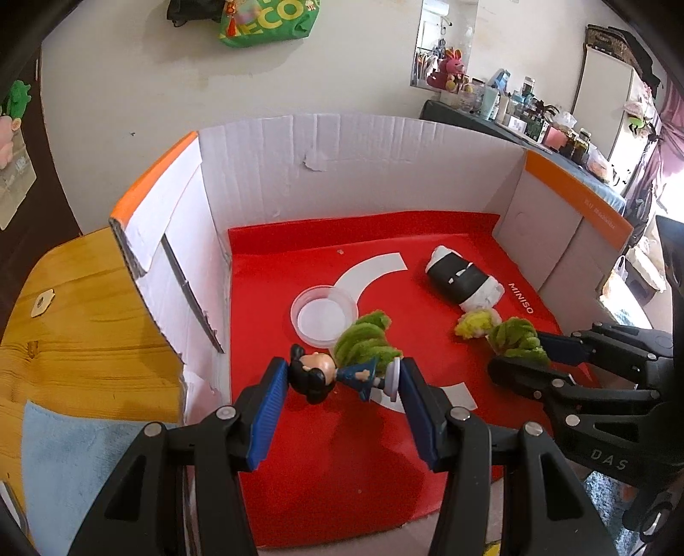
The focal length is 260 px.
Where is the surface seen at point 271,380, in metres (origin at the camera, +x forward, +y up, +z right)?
(0.098, -0.033, -0.028)

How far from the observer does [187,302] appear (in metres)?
0.114

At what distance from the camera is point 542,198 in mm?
179

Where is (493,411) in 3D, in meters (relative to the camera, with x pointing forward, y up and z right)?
(0.132, -0.072, 0.094)

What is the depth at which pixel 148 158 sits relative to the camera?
2.624 feet

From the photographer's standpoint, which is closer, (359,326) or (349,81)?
(359,326)

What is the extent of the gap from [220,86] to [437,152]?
1041mm

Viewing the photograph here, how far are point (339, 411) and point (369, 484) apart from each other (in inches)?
1.74

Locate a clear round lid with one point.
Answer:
(323, 314)

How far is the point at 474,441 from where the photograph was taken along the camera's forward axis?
0.197 ft

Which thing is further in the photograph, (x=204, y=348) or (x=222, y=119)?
(x=222, y=119)

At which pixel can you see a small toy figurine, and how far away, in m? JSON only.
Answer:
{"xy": [338, 377], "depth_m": 0.121}

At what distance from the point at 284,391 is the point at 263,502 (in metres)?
0.062

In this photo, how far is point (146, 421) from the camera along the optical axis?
0.117m

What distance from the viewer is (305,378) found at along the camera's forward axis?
11.1cm

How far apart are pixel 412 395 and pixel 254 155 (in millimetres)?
166

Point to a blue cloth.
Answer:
(81, 466)

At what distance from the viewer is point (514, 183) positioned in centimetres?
20.6

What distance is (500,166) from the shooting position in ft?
0.627

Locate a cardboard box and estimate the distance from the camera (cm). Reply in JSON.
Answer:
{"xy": [265, 183], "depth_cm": 16.7}

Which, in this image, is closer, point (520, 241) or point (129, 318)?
point (129, 318)
